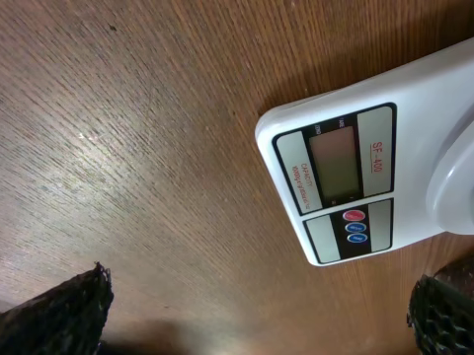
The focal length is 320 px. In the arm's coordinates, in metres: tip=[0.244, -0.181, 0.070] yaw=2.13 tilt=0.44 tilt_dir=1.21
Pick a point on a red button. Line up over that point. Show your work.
Red button: pixel (355, 215)
Where the gripper would land: (216, 127)
Gap right in the picture ~ 0.077 m
Gap up in the picture ~ -0.068 m
Picture right, in the arm's axes = (cos(yaw), sin(yaw)) = (cos(2.13), sin(2.13)) = (-0.531, 0.848)
Picture up, in the arm's axes = (-sin(yaw), cos(yaw)) = (-0.848, -0.531)
Move = gap right * picture right + gap up * picture up = 0.077 * (-0.531, 0.848) + (-0.068) * (-0.848, -0.531) = (0.017, 0.101) m
New position = tip + move = (0.244, -0.181) + (0.017, 0.101) = (0.261, -0.080) m
Distance to move = sqrt(0.017**2 + 0.101**2) = 0.102 m
Lined up before moving (within 0.02 m)? 0.102 >= 0.02, so no
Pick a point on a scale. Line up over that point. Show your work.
Scale: pixel (382, 149)
Where the gripper would land: (216, 127)
Gap right in the picture ~ 0.077 m
Gap up in the picture ~ -0.011 m
Picture right, in the arm's axes = (cos(yaw), sin(yaw)) = (cos(2.13), sin(2.13)) = (-0.531, 0.848)
Picture up, in the arm's axes = (-sin(yaw), cos(yaw)) = (-0.848, -0.531)
Move = gap right * picture right + gap up * picture up = 0.077 * (-0.531, 0.848) + (-0.011) * (-0.848, -0.531) = (-0.032, 0.071) m
New position = tip + move = (0.244, -0.181) + (-0.032, 0.071) = (0.212, -0.110) m
Distance to move = sqrt((-0.032)**2 + 0.071**2) = 0.078 m
Lined up before moving (within 0.02 m)? 0.078 >= 0.02, so no
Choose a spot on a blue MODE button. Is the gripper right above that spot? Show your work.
Blue MODE button: pixel (356, 238)
Where the gripper would land: (216, 127)
Gap right in the picture ~ 0.085 m
Gap up in the picture ~ -0.097 m
Picture right, in the arm's axes = (cos(yaw), sin(yaw)) = (cos(2.13), sin(2.13)) = (-0.531, 0.848)
Picture up, in the arm's axes = (-sin(yaw), cos(yaw)) = (-0.848, -0.531)
Move = gap right * picture right + gap up * picture up = 0.085 * (-0.531, 0.848) + (-0.097) * (-0.848, -0.531) = (0.037, 0.124) m
New position = tip + move = (0.244, -0.181) + (0.037, 0.124) = (0.281, -0.057) m
Distance to move = sqrt(0.037**2 + 0.124**2) = 0.129 m
Lined up (within 0.02 m)? 0.129 >= 0.02, so no
